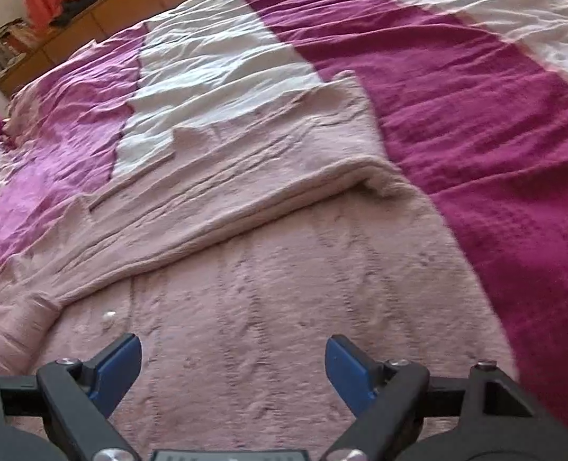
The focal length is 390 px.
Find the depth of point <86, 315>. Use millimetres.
284
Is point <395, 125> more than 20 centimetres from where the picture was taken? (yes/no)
yes
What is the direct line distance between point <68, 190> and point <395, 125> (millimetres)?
476
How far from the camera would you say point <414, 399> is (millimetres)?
77
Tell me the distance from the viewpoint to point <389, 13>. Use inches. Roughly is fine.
18
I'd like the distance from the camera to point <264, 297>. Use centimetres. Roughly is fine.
22
